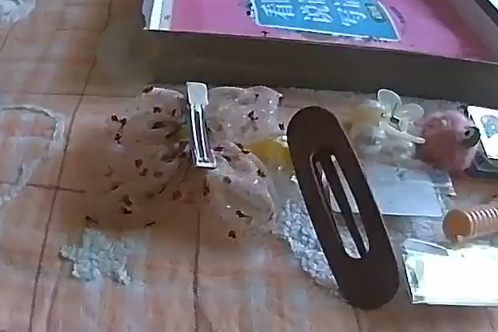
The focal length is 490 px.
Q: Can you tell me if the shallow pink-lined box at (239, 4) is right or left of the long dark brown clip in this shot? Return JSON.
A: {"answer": "left"}
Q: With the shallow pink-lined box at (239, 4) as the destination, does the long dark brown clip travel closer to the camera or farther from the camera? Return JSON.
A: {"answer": "farther"}
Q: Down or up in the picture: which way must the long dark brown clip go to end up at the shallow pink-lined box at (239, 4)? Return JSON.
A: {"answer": "up"}
